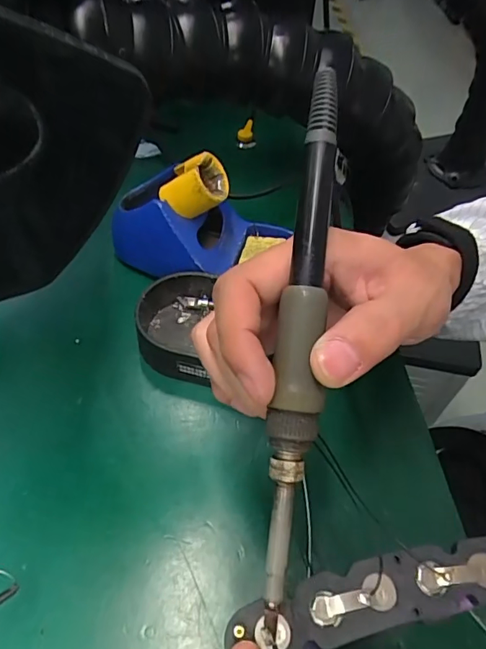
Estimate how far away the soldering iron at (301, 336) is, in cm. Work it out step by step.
Edges: (331, 51), (267, 627)
Real span across the view ≈ 21.6 cm
Span in pixels = √((331 - 267)² + (627 - 51)²) = 580 px
Focal length ≈ 480 px
Distance from the camera = focal length × real span / span in pixels = 480 × 21.6 / 580 = 17.9 cm
